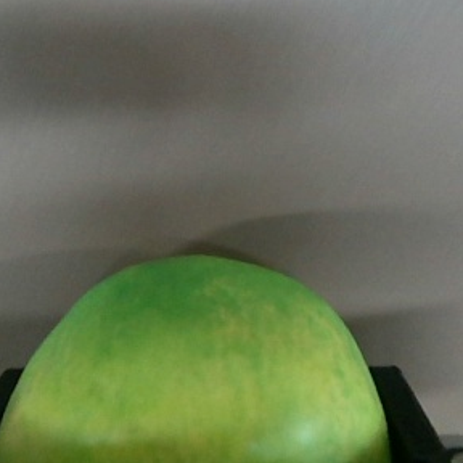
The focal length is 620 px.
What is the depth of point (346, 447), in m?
0.109
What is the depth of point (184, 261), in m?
0.134
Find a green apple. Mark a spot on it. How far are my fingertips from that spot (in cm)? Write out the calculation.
Where the fingertips would meet: at (204, 383), depth: about 16.4 cm
Green apple: at (200, 402), depth: about 10.5 cm
Ahead = object depth - fingertip depth = 10.5 - 16.4 = -5.9 cm
Right of the fingertips: about 0.3 cm
Down from the fingertips: about -1.8 cm
Distance = sqrt(ahead^2 + right^2 + down^2) = sqrt((-5.9)^2 + 0.3^2 + (-1.8)^2) = 6.2 cm
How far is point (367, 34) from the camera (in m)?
0.149
